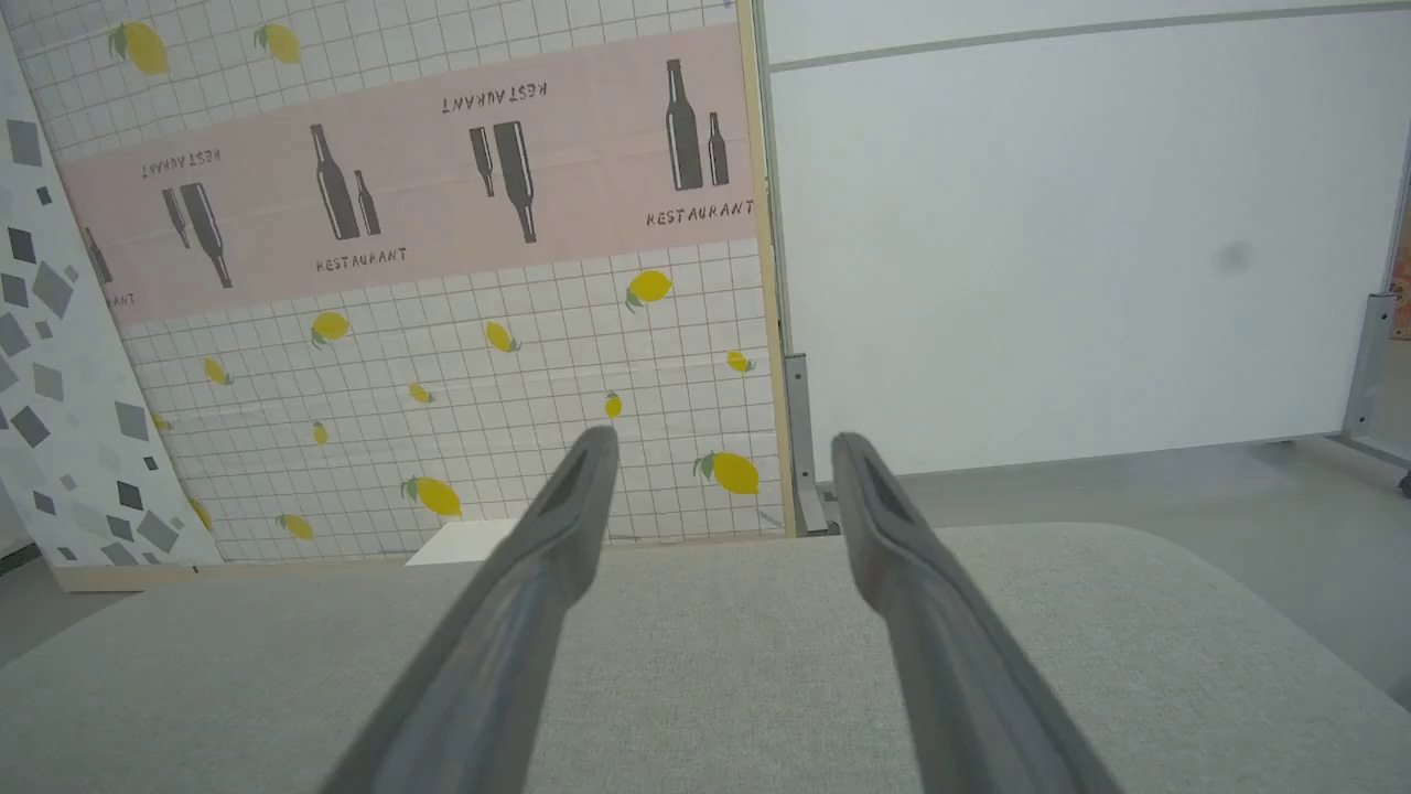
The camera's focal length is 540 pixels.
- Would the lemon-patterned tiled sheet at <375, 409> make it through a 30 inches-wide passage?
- yes
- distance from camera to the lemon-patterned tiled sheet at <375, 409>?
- 1.028 meters
